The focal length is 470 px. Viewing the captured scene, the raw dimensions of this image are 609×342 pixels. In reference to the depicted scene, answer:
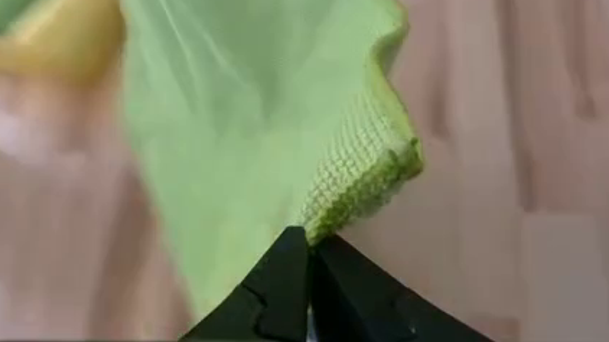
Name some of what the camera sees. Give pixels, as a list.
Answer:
- green towel (345, 201)

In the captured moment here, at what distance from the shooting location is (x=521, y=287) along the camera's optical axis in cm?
30.3

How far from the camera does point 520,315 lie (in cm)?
29.6

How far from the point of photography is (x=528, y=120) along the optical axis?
346mm

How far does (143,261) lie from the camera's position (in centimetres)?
34.6

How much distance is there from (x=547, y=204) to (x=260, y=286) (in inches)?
11.71

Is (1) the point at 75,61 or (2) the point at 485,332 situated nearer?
(2) the point at 485,332

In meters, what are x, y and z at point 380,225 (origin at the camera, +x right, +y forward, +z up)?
(0.052, 0.332, -0.038)

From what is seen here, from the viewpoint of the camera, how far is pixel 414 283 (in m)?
0.314

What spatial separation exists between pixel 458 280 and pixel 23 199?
1.157ft

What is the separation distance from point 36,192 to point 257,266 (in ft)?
1.237

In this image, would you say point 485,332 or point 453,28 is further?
point 453,28

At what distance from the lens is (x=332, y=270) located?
0.083m

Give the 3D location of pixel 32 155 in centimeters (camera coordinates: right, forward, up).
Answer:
(-24.6, 40.4, 1.4)

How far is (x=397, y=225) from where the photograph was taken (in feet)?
1.081

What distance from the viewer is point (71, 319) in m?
0.336

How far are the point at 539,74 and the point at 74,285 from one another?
1.270ft

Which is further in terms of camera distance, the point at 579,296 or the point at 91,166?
the point at 91,166
